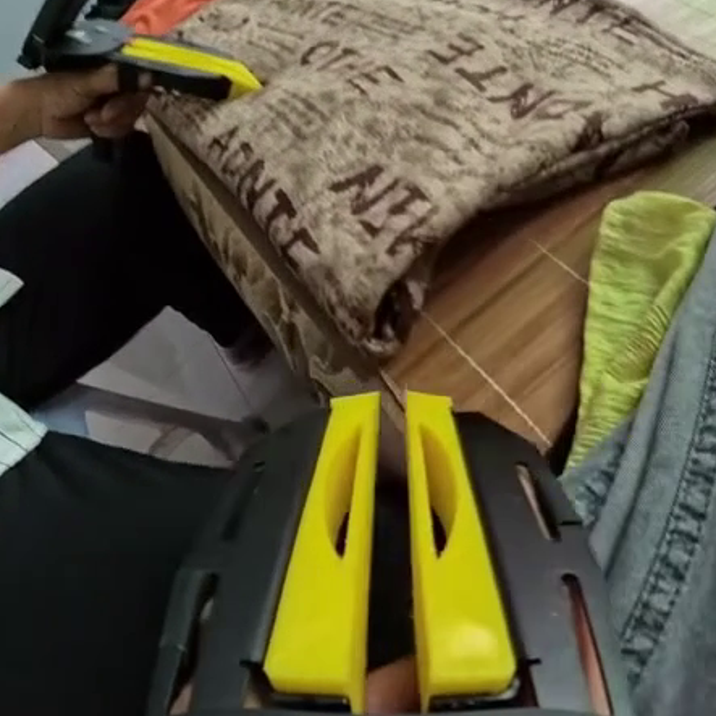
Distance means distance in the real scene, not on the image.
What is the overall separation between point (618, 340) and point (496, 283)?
0.202ft

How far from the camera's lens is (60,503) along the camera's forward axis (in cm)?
23.4

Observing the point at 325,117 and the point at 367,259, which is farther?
the point at 325,117

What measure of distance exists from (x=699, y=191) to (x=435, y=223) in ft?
0.468

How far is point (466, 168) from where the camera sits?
0.196m

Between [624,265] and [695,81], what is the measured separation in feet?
0.453

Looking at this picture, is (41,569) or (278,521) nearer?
(278,521)

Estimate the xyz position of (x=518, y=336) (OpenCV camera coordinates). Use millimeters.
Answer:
(68, -10, 186)

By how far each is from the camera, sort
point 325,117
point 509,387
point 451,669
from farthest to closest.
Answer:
point 325,117 → point 509,387 → point 451,669

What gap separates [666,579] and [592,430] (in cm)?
5.9

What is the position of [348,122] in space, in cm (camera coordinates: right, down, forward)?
(-0.7, -13.4, 24.2)

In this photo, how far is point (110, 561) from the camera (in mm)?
211

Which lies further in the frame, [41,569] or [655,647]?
[41,569]

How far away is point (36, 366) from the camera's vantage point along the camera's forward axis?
41.3 cm

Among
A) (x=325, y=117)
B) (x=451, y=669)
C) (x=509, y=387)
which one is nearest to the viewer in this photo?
(x=451, y=669)

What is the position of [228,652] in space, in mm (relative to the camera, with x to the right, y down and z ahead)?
(-21, 43, 58)

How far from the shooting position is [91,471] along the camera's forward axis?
0.843 feet

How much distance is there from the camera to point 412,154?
0.698 ft

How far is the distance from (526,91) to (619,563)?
0.235 meters

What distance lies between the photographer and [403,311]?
198mm

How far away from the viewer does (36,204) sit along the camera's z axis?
0.395 meters

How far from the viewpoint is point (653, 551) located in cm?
10.5

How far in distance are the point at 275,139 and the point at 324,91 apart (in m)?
0.047
